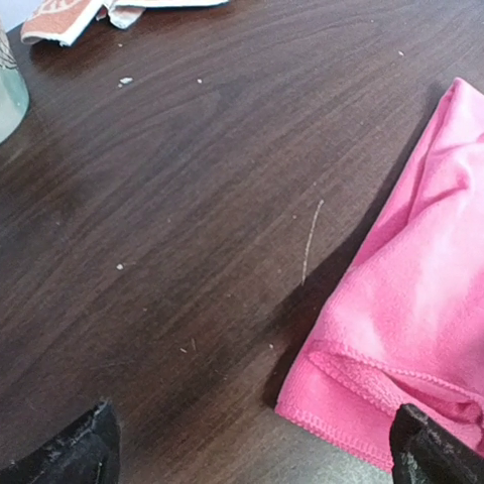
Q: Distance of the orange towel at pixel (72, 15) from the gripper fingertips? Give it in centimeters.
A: 30.5 centimetres.
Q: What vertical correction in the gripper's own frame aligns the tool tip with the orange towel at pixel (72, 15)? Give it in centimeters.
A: Up by 17.8 centimetres.
